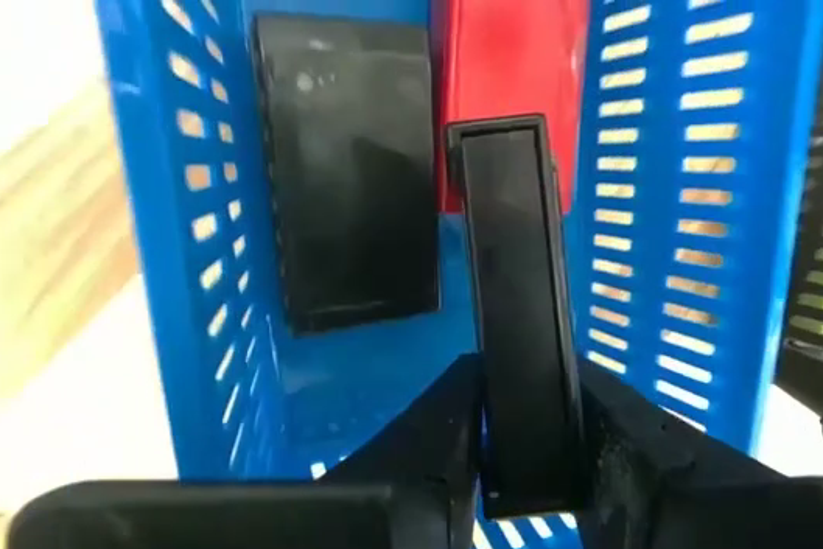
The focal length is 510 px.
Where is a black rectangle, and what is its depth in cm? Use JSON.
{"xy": [341, 67], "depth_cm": 9.7}
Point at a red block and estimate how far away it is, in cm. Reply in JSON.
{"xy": [507, 41], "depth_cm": 10.6}
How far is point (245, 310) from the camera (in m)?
0.093
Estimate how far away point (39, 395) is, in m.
0.103
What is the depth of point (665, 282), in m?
0.127
